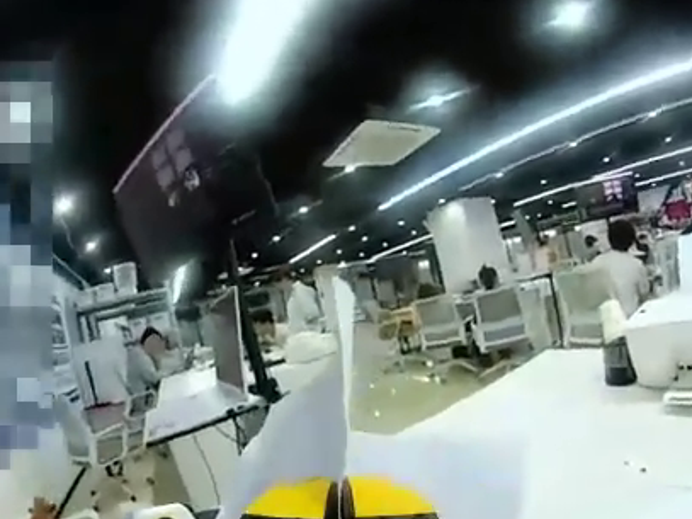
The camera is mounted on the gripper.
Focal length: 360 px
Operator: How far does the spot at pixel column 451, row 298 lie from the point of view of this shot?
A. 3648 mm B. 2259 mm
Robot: A
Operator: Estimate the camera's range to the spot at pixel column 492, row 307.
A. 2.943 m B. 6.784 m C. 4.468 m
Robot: A
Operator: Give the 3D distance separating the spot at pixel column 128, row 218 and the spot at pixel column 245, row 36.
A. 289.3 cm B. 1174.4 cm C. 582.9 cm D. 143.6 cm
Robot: D
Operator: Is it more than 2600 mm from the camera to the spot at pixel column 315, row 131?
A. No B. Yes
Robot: B
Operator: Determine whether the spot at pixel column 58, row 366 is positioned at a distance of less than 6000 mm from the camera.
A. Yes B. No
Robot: A
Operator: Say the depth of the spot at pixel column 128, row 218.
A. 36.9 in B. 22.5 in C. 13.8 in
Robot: A
